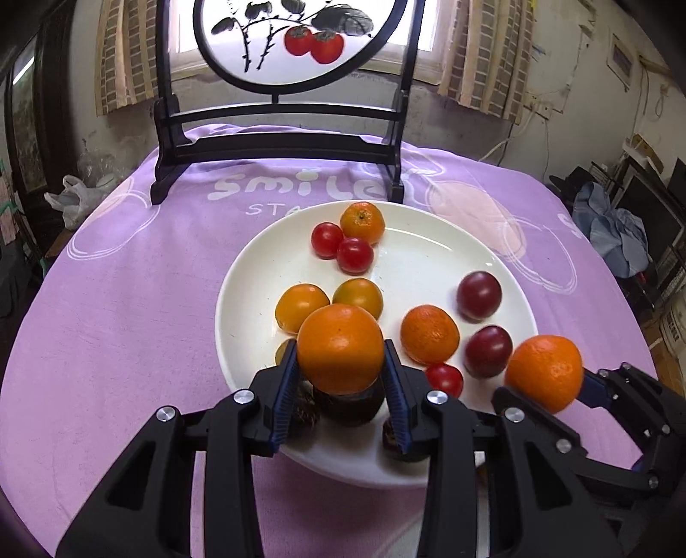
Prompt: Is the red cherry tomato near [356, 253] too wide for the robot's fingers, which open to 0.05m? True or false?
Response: False

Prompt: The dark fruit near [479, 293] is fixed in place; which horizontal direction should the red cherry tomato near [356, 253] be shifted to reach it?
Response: Right

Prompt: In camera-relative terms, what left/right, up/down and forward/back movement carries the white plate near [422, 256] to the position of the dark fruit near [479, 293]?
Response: Right: 0.028m, down: 0.035m and back: 0.067m

